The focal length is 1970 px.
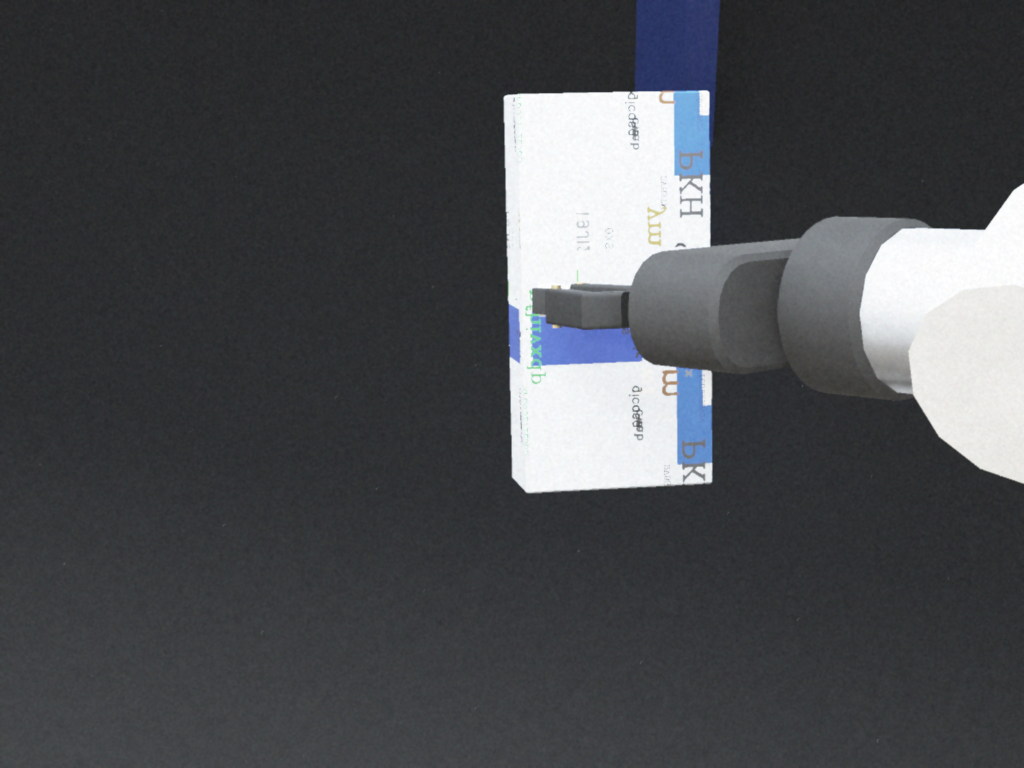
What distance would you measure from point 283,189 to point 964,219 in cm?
97.4

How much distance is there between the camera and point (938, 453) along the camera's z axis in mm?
2366

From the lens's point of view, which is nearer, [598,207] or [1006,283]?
[1006,283]

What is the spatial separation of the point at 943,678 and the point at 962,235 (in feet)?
4.588

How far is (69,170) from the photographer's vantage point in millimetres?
2912

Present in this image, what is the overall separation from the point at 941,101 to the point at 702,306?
7.715 ft

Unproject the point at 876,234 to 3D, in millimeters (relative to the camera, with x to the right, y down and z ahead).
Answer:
(144, -59, 778)

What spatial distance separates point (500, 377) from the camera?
250.0cm

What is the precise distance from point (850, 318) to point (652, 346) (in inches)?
3.28

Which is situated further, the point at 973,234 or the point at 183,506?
the point at 183,506

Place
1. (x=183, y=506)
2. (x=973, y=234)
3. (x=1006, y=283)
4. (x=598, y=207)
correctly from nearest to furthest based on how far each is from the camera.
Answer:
(x=1006, y=283) → (x=973, y=234) → (x=598, y=207) → (x=183, y=506)

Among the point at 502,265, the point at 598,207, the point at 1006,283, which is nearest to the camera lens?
the point at 1006,283

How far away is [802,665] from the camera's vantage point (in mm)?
2097

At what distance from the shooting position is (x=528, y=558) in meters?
2.236

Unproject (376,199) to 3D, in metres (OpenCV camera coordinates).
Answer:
(-0.195, -0.266, 2.833)

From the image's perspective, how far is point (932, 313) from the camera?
71.2cm

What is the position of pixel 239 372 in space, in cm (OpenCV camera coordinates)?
(-34.9, -1.5, 251.9)

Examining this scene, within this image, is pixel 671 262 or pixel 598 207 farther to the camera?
pixel 598 207

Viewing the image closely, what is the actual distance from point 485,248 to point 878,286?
6.489 feet

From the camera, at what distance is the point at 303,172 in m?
2.895

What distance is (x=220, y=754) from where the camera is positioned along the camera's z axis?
2.015 m

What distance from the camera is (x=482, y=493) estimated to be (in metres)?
2.325

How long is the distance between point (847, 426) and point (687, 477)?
1.530 m
